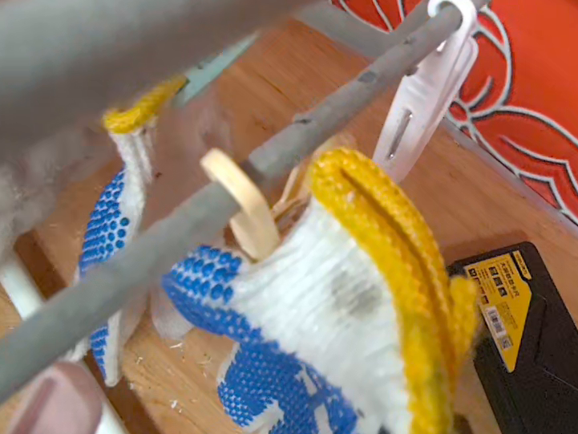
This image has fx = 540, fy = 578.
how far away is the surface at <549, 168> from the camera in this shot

19.3 inches.

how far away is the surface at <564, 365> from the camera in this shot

15.3 inches.

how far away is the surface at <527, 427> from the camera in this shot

14.4 inches.

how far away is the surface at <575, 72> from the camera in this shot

16.4 inches.

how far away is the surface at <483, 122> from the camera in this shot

20.2 inches.

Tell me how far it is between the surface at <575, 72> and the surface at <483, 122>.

4.4 inches.

